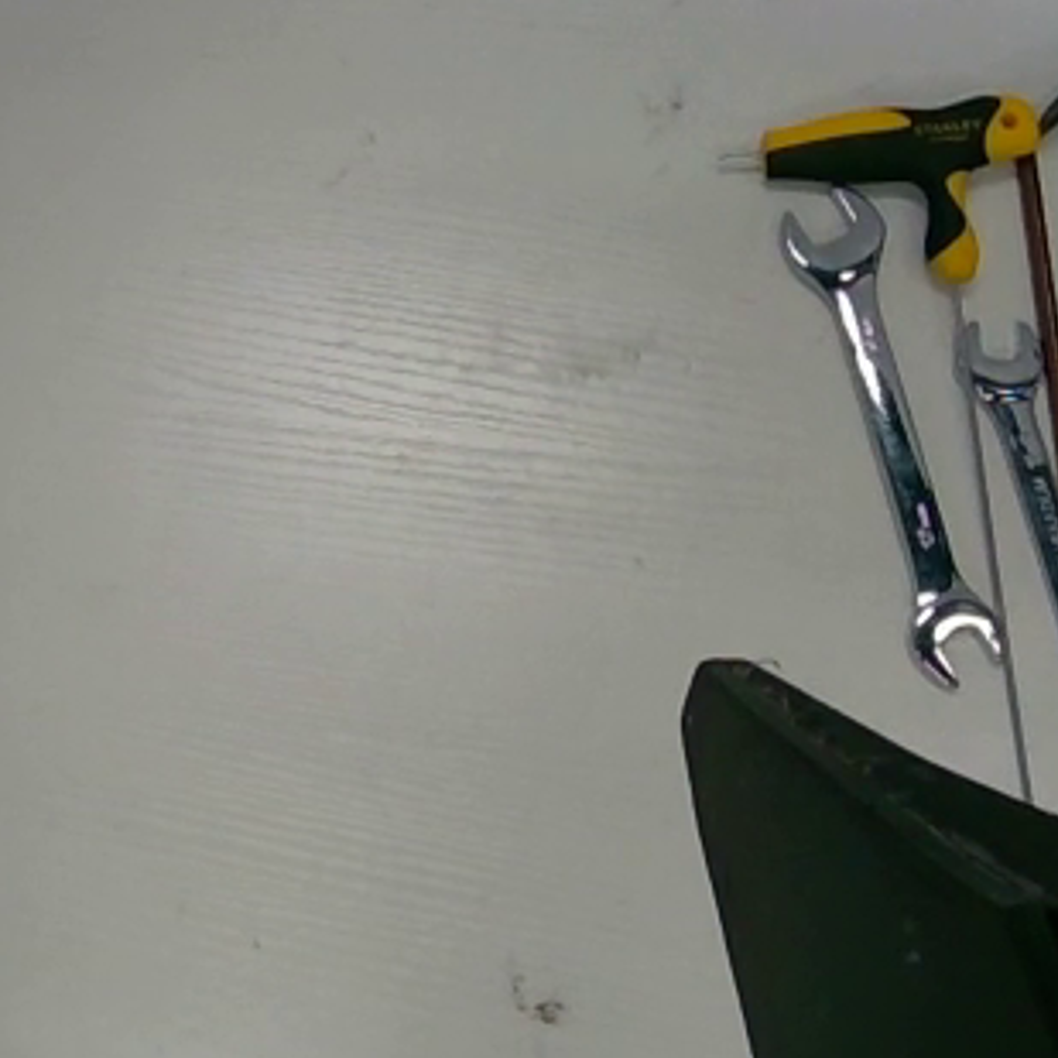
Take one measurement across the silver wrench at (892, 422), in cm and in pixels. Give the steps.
True span ≈ 12.1 cm
Edges: (835, 239), (959, 635)
Span in the image = √((959 − 835)² + (635 − 239)²) = 415 px
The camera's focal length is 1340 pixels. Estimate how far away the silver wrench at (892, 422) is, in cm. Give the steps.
Depth = focal length × true span / span in the image = 1340 × 12.1 / 415 = 39.1 cm
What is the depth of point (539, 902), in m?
0.38
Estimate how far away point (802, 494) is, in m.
0.39
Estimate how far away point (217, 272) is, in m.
0.42
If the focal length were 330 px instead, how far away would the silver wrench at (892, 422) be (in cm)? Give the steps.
Depth = focal length × true span / span in the image = 330 × 12.1 / 415 = 9.6 cm
